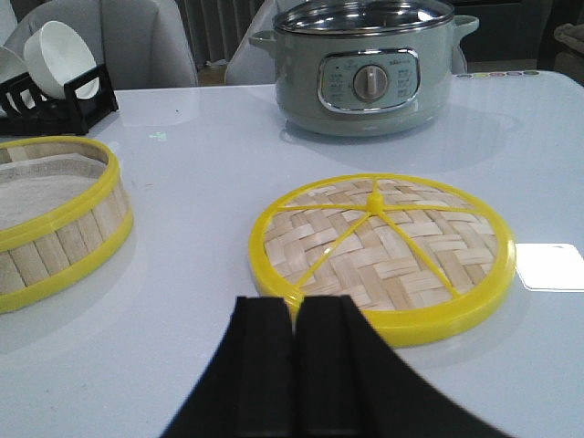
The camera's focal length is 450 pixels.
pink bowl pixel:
Not in frame
flat woven lid pixel:
(383, 251)
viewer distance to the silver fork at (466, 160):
Not in the image
